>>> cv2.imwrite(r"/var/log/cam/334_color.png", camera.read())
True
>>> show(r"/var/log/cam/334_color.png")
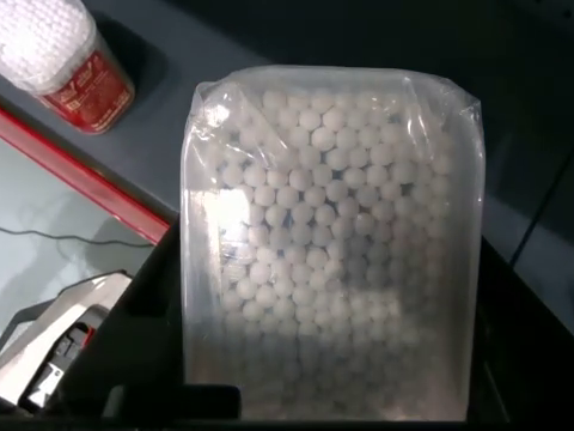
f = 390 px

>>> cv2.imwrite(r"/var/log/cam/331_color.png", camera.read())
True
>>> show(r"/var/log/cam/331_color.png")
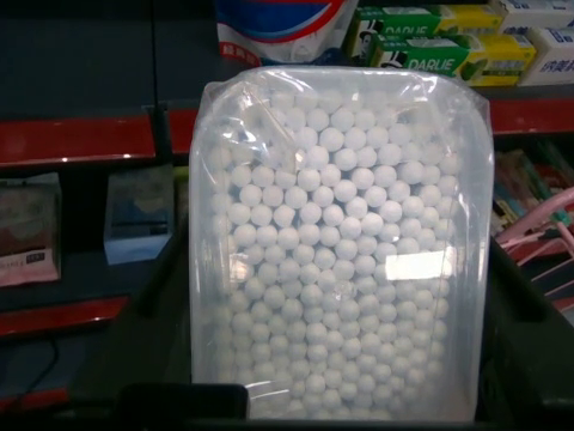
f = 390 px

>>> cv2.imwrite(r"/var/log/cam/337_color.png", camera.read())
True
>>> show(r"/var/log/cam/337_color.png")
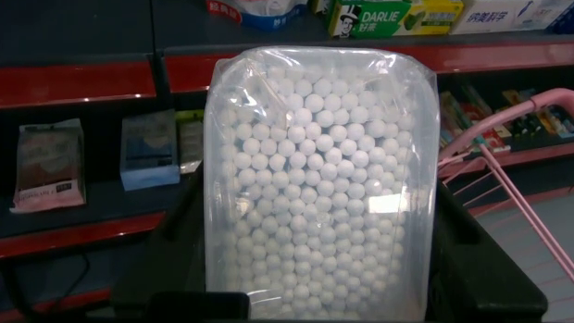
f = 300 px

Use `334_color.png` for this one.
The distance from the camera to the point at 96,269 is 119.0 cm.
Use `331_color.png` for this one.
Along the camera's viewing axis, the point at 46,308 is 66.4 cm out.
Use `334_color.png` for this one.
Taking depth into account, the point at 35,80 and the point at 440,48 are 28.3 cm apart.
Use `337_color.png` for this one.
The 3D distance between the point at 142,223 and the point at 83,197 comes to 13.0 cm.
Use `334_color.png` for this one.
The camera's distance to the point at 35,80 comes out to 21.8 cm.
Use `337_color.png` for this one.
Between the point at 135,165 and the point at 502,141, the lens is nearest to the point at 135,165.
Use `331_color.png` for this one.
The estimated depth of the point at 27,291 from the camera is 66.6 cm.
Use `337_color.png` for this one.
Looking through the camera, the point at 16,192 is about 59.6 cm away.
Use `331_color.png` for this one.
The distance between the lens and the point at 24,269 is 65.2 cm.
